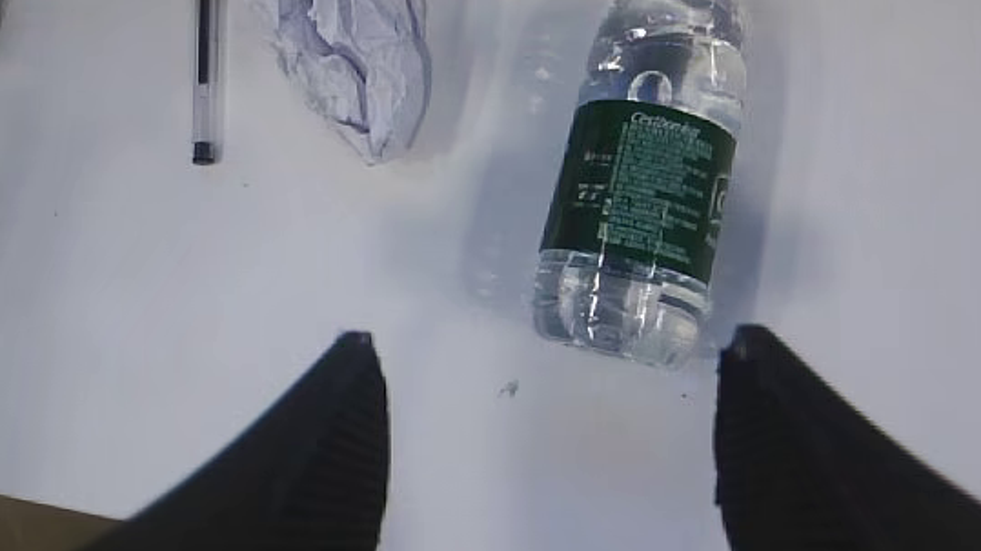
Input: is the fallen bottle at x=652, y=191 more right than the gripper fingers
Reply YES or NO.
Output: YES.
Input: Quick check: fingertips to the fallen bottle at x=652, y=191, along the approach axis, how far?
Output: Roughly 16.2 cm.
